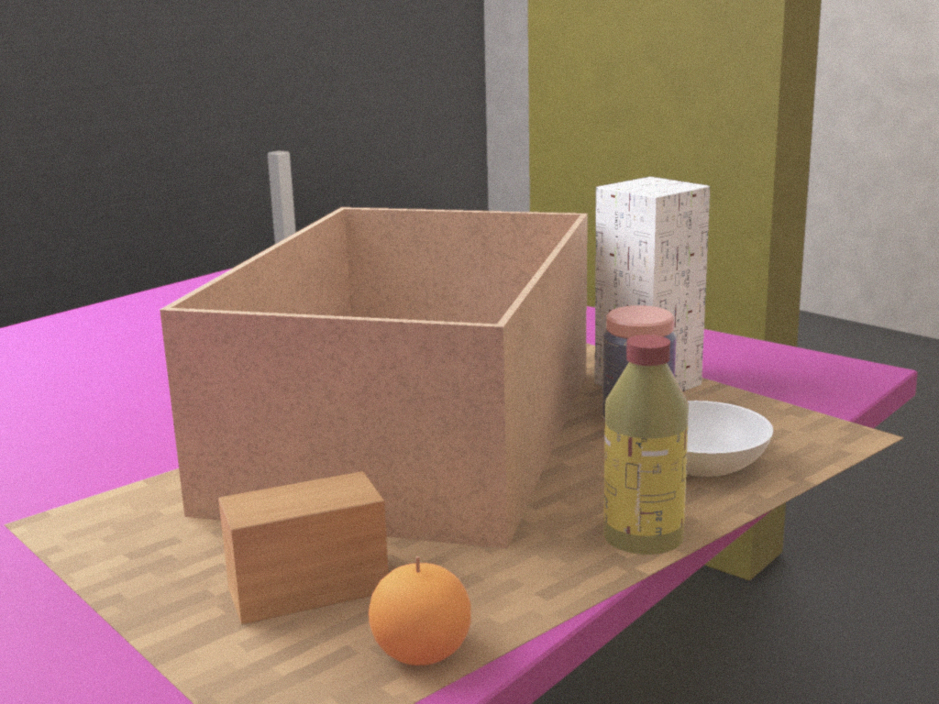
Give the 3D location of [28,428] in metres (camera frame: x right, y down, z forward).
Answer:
(-0.420, 0.073, 1.062)

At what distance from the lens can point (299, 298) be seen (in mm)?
1060

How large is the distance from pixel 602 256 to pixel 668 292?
0.075 meters

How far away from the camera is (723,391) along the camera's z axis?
110.2 cm

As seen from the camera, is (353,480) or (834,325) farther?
(834,325)

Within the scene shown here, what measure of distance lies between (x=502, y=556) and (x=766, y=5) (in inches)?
57.51

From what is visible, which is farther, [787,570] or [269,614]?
[787,570]

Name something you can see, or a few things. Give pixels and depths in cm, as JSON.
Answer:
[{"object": "bottle", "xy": [646, 452], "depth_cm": 77.4}, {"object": "box", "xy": [654, 261], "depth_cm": 103.2}]

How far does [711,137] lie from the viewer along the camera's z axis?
2086 millimetres

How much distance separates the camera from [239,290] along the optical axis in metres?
0.936

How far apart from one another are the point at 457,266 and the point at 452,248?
19 millimetres

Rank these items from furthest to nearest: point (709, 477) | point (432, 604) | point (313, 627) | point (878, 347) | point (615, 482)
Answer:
1. point (878, 347)
2. point (709, 477)
3. point (615, 482)
4. point (313, 627)
5. point (432, 604)

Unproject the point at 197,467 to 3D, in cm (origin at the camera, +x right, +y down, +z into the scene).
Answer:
(-21.0, 8.9, 85.8)

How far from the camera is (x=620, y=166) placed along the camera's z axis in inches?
87.89

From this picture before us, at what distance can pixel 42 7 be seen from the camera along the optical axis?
140.93 inches

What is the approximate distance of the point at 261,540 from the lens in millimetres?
714

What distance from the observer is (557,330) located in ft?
3.185

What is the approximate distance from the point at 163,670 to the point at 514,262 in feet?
1.921
